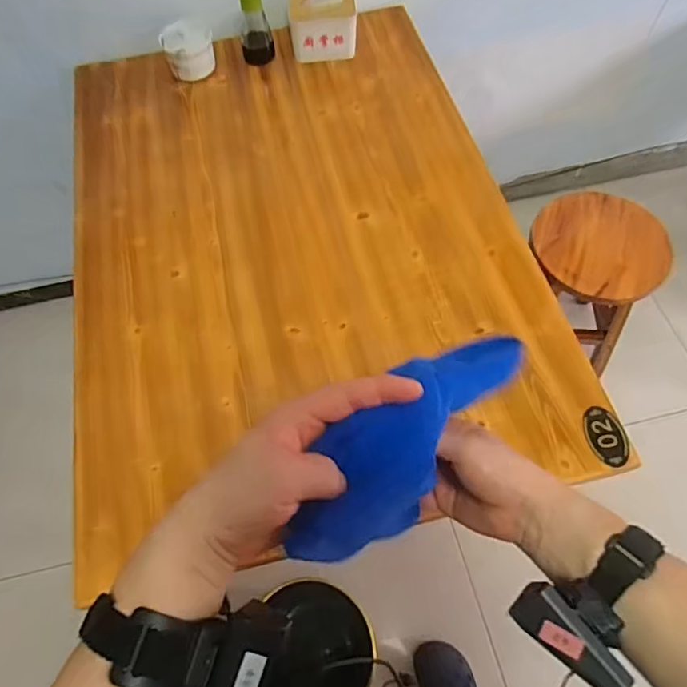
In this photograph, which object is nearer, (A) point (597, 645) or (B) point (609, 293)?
(A) point (597, 645)

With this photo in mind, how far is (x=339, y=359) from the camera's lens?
0.748 metres

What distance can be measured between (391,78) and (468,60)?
0.385m

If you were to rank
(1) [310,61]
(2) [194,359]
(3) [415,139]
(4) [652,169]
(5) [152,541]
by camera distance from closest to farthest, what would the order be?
(5) [152,541] < (2) [194,359] < (3) [415,139] < (1) [310,61] < (4) [652,169]

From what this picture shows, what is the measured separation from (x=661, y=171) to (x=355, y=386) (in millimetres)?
1791

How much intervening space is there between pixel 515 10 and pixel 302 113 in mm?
583

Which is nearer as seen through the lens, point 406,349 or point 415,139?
point 406,349

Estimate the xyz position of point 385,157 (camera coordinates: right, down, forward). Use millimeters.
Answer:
(68, -309, 888)

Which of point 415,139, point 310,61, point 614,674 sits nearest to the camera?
point 614,674

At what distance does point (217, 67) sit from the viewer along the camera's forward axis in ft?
3.260

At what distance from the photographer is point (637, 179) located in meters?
1.727

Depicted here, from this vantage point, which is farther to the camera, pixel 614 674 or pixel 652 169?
pixel 652 169

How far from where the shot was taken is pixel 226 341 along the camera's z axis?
75.2 cm

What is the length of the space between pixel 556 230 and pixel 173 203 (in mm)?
803

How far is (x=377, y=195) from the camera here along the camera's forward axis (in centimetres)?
85.9

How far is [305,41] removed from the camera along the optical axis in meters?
0.962

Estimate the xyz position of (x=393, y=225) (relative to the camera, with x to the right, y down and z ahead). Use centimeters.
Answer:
(7.6, -18.4, 83.7)

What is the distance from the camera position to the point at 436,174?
0.868m

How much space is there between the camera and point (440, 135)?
901 millimetres

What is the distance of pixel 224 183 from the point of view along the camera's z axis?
87.8 cm

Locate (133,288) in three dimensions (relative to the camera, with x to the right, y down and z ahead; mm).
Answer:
(-314, -83, 792)

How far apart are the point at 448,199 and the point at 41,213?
1.165 metres

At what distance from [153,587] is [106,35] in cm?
129.0
